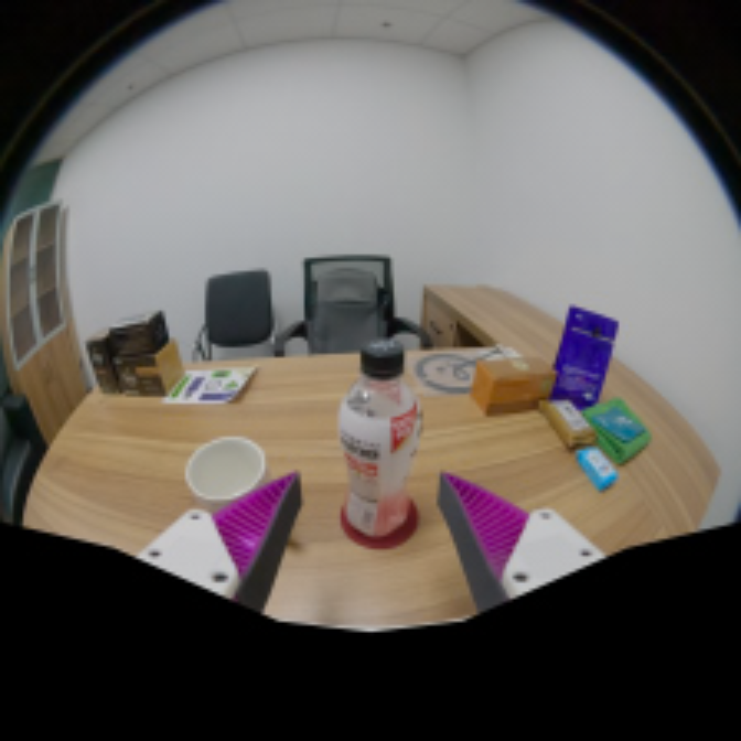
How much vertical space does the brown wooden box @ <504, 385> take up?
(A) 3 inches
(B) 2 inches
(A) 3 inches
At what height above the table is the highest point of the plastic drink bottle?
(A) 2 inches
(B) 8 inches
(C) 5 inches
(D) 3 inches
(B) 8 inches
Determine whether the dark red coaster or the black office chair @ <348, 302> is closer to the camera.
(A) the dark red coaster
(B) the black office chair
(A) the dark red coaster
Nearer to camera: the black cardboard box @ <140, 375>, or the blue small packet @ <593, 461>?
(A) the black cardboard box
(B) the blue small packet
(B) the blue small packet
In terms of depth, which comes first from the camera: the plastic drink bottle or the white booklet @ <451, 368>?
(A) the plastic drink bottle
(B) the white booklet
(A) the plastic drink bottle
